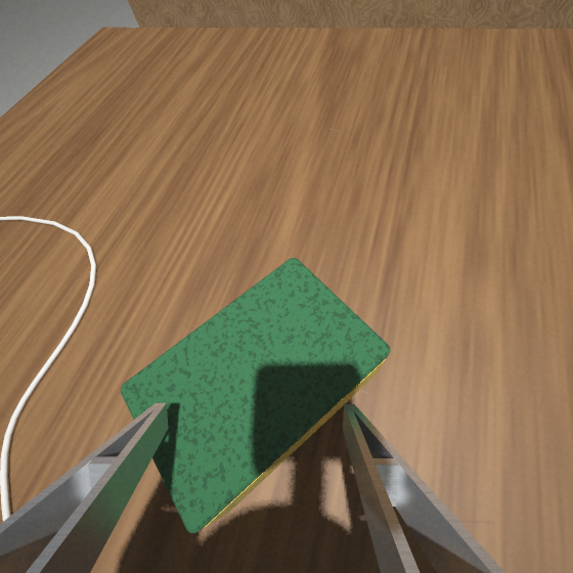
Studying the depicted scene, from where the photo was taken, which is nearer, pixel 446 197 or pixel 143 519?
pixel 143 519

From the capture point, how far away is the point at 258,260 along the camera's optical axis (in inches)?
7.70

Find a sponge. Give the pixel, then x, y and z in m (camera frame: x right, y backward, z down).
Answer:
(253, 388), at (-0.013, -0.120, 0.040)

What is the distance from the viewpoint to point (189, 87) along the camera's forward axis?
30.6 centimetres

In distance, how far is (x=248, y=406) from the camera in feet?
0.382

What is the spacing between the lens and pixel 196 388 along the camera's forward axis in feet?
0.401

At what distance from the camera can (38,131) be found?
301 millimetres

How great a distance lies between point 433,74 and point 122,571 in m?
0.392

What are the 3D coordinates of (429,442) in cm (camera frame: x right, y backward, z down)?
(6.4, -13.7, 7.0)

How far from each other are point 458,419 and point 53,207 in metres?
0.312

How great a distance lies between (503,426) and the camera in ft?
0.448

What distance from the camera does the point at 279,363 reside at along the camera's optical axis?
4.84 inches

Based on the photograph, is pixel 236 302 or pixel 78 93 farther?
pixel 78 93

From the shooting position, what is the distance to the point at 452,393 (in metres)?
0.145

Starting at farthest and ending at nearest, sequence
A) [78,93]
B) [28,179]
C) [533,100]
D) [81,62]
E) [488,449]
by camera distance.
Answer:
[81,62], [78,93], [28,179], [533,100], [488,449]

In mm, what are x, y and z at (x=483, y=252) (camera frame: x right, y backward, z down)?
(116, -179, -20)

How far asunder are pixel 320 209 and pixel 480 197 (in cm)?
10.3

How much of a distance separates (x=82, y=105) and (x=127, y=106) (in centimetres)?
5.5
